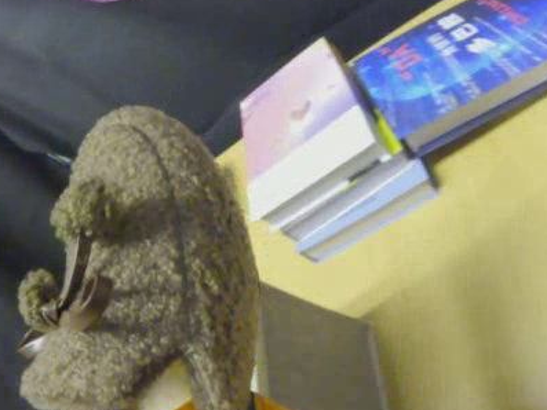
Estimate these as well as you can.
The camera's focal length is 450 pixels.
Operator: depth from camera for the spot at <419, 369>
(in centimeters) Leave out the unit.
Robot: 35.2
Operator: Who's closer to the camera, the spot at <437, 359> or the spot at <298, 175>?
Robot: spot at <437, 359>
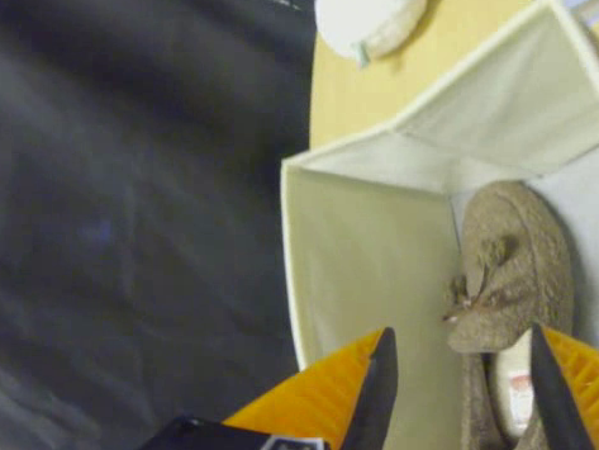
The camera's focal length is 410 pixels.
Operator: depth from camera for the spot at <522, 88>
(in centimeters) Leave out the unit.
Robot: 15.3
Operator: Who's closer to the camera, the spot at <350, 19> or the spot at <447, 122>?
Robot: spot at <447, 122>
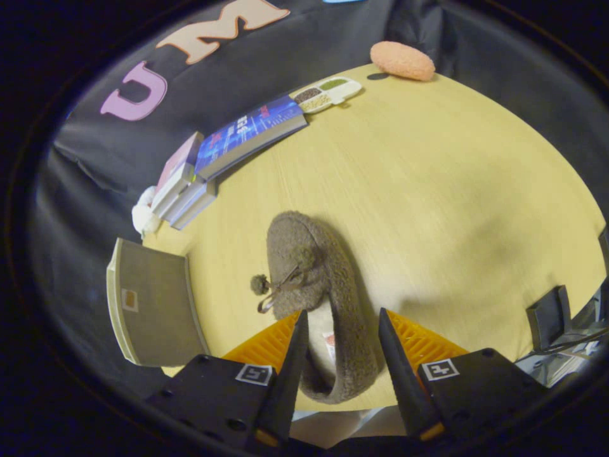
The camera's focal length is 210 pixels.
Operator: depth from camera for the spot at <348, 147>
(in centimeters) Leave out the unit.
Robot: 30.3
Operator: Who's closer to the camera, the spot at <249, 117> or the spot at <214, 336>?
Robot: spot at <214, 336>
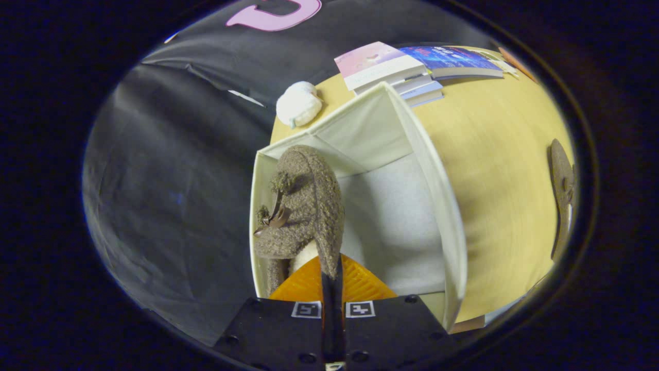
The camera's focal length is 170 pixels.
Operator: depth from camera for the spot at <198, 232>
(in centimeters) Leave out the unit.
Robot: 39.5
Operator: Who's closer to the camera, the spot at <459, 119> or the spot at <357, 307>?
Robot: spot at <357, 307>
